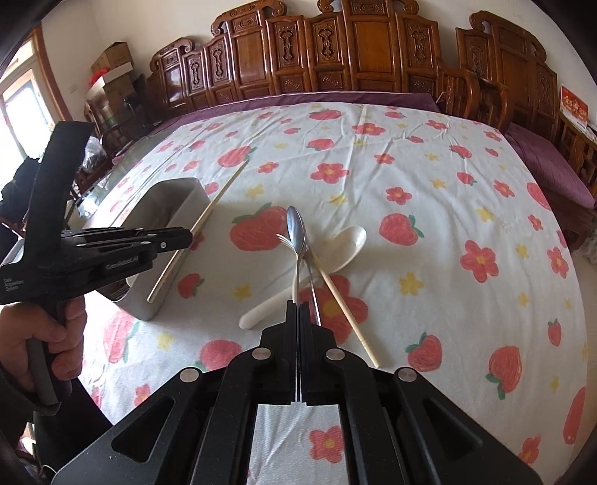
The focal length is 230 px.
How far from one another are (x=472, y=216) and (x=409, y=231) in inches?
4.17

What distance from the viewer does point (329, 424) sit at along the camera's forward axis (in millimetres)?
145

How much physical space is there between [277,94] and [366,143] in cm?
106.1

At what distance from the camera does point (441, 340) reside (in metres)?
0.17

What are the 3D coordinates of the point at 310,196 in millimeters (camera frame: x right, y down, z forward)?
(18, -75, 307)

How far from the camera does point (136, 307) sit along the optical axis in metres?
0.21

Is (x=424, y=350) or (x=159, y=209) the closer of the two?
(x=424, y=350)

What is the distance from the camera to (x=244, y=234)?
287 millimetres

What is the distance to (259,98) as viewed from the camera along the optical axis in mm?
1113

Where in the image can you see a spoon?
[297,228]

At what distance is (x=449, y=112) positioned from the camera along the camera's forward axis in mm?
642

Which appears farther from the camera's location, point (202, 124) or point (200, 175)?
point (202, 124)

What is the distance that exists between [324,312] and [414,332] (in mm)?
87

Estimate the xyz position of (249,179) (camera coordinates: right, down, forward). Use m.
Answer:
(-0.079, -0.120, 0.362)

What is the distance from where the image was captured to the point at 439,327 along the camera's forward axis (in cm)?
17.4

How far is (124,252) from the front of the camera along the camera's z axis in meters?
0.10

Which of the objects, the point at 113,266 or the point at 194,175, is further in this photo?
the point at 194,175

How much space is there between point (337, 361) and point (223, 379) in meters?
0.04
